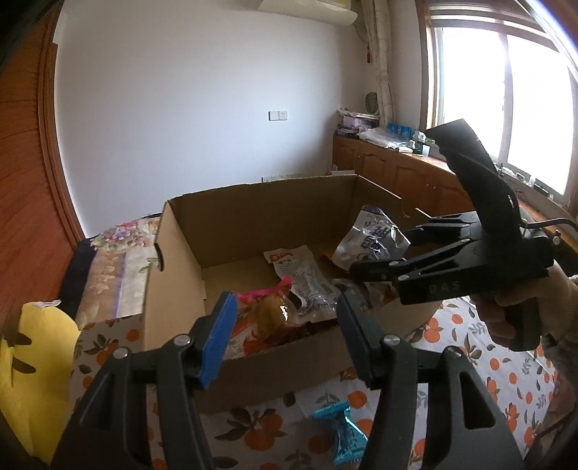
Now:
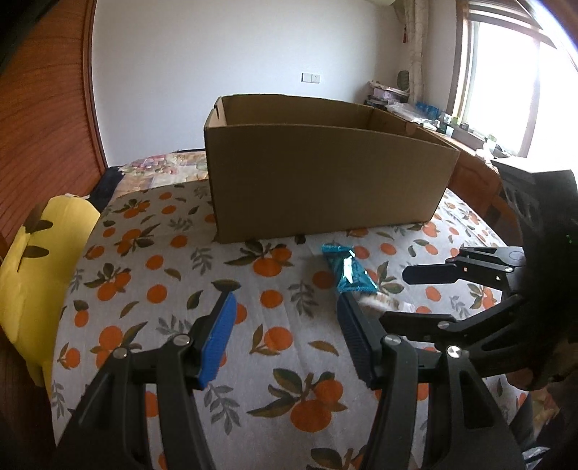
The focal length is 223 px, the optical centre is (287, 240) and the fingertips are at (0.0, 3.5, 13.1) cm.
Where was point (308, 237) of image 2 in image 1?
[297, 395]
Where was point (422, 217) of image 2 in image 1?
[423, 321]
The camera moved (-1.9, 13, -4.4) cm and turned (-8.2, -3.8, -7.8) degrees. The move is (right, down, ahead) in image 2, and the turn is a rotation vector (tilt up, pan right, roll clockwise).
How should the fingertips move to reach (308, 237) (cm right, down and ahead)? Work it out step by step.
In image 1: (297, 395)
Lens distortion: too large to triangulate
Estimated depth ~ 24.5 cm
Right of the camera = (x - centre x) * depth / focal length = (308 - 287) * 24.5 / 223 = 2.3 cm
Down from the camera = (y - centre y) * depth / focal length = (237 - 240) * 24.5 / 223 = -0.3 cm
From the fingertips = (right, down, depth) - fingertips = (2.3, -0.3, 24.5) - (0.0, 3.5, 13.1) = (2.3, -3.8, 11.4) cm
Would the fingertips close on that exact spot? no
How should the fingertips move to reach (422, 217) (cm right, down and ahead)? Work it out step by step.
In image 1: (423, 321)
Lens distortion: too large to triangulate
Estimated depth ~ 28.2 cm
Right of the camera ~ 19.9 cm
Down from the camera ~ -3.3 cm
From the fingertips = (right, down, depth) - fingertips = (19.9, -3.3, 28.2) - (0.0, 3.5, 13.1) = (19.9, -6.8, 15.1) cm
Would the fingertips close on that exact spot? no
